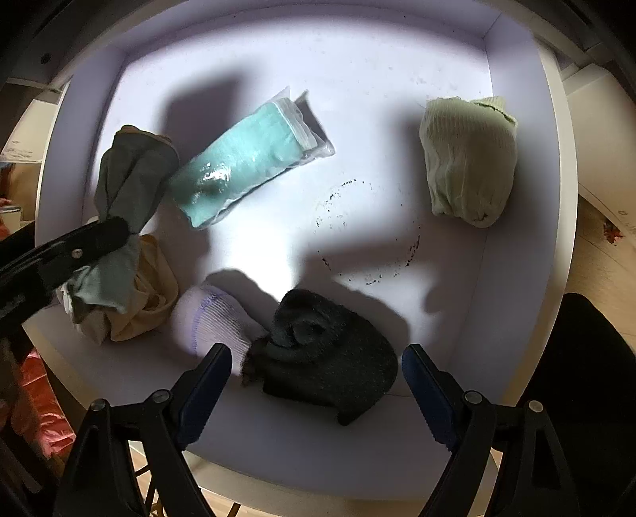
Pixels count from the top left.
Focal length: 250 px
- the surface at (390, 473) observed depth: 101 millimeters
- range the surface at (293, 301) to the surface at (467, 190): 137 millimeters
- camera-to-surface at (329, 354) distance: 162 millimeters
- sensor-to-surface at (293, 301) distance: 174 millimeters
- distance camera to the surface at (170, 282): 199 millimeters
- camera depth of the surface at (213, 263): 195 millimeters
